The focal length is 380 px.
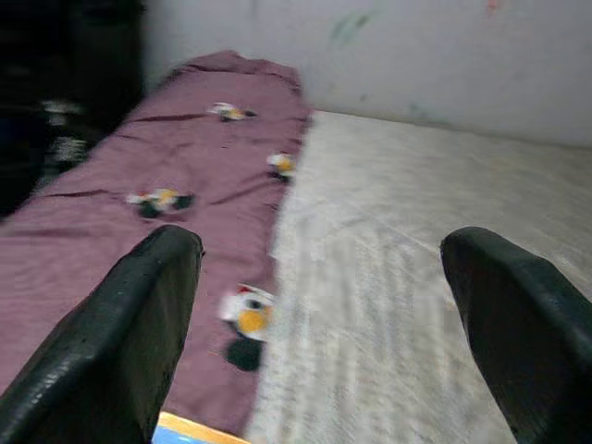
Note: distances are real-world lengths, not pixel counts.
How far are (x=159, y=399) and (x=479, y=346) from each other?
70 mm

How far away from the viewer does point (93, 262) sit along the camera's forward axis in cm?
54.8

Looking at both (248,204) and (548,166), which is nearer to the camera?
(248,204)

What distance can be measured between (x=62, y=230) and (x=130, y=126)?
0.427 metres

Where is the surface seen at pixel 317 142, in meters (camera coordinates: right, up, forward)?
(0.060, 0.210, 1.048)

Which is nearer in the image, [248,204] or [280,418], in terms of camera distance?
[280,418]

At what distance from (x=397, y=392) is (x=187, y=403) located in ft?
0.802

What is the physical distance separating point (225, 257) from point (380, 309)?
0.809ft

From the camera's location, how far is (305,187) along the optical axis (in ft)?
2.765

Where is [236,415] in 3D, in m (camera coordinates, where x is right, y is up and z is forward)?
(-0.064, -0.210, 0.401)

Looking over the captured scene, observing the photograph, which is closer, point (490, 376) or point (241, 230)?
point (490, 376)

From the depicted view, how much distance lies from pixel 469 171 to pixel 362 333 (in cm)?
68.2

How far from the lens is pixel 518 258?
7.6cm

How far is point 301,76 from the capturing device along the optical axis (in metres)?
1.253

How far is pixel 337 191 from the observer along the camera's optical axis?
2.752ft

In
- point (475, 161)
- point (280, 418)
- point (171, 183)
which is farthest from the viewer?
point (475, 161)

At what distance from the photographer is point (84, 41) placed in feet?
3.052

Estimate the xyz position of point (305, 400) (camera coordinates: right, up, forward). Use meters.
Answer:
(0.011, -0.210, 0.435)

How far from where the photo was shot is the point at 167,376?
8.0 cm

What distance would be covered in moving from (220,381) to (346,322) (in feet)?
0.644

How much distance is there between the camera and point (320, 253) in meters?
0.656

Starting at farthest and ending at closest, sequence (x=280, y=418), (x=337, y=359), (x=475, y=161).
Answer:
(x=475, y=161)
(x=337, y=359)
(x=280, y=418)

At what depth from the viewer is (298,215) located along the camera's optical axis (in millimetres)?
746
